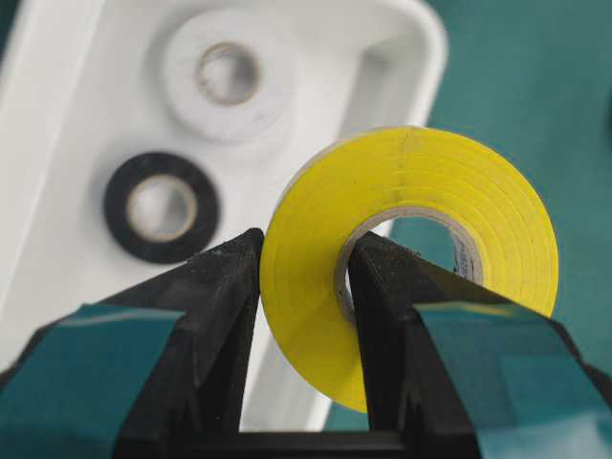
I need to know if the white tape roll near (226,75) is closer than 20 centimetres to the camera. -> no
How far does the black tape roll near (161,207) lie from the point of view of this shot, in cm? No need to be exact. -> About 35 centimetres.
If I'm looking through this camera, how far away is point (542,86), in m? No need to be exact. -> Roughly 0.38 metres.
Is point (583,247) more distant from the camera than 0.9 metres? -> no
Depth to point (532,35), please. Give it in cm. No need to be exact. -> About 38 centimetres from the camera.
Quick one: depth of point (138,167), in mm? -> 348 millimetres or so.
